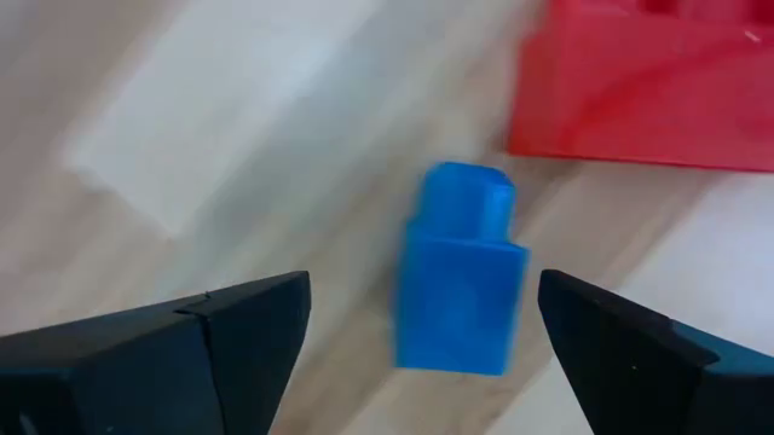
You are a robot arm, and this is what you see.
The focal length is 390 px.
**Aligning with the red block seen at 646,79. Lateral correction? Vertical correction?**
Right by 0.059 m / up by 0.056 m

**what in-plane offset gets the end effector aligned with the blue block seen at 463,266 in the wrist cam view**
Right by 0.010 m / up by 0.007 m

**The red block seen at 646,79 — how far ahead of the fingertips along the approach axis?**
0.015 m

**Along the viewing direction, how far away is the blue block seen at 463,266?**
0.108 m

